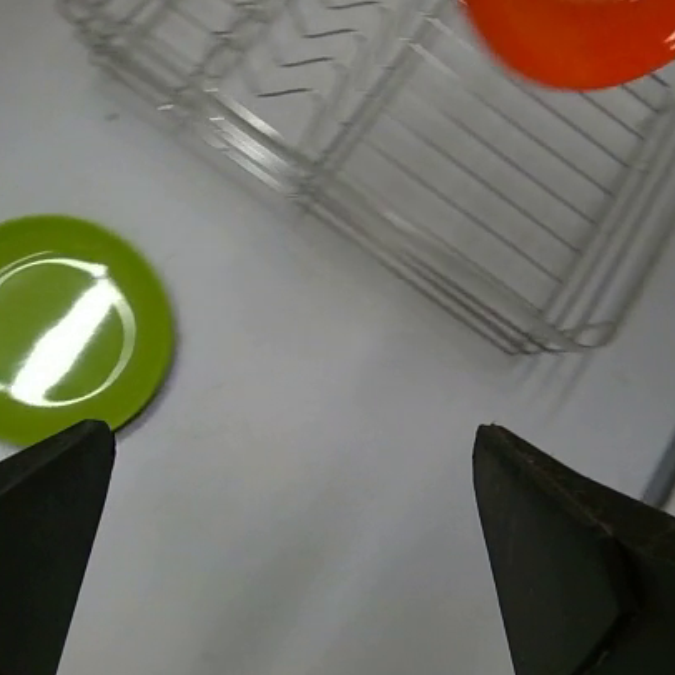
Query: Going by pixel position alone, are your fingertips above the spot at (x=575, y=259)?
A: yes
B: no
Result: B
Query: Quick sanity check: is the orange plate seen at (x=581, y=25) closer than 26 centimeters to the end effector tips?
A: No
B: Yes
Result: B
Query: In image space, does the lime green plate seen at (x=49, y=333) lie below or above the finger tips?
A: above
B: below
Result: A
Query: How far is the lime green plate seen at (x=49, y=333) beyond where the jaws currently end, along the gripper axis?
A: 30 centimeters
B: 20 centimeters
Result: B
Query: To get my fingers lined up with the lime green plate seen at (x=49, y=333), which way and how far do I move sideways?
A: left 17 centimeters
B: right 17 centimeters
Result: A
